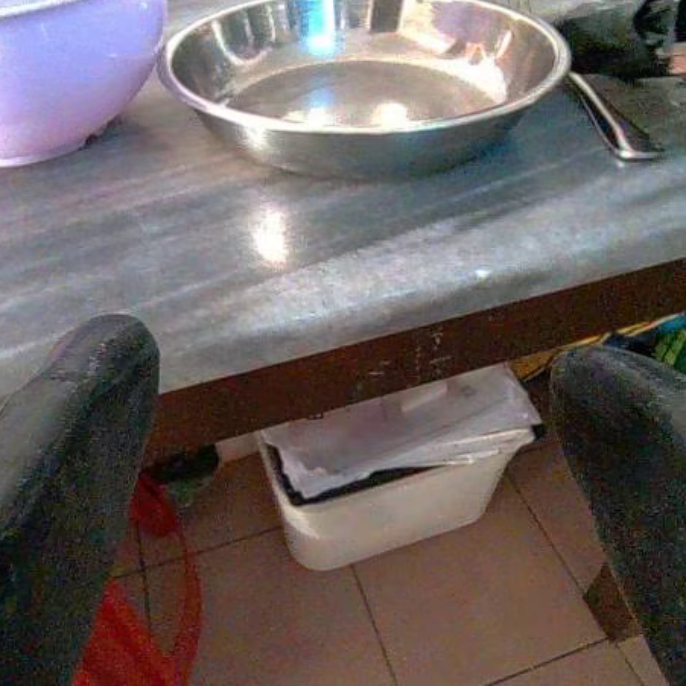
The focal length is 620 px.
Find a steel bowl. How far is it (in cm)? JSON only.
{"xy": [374, 84], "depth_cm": 26.7}
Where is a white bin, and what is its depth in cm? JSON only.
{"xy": [333, 533], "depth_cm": 75.4}
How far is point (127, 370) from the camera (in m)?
0.09
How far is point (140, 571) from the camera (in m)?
0.81
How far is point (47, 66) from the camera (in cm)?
19.9
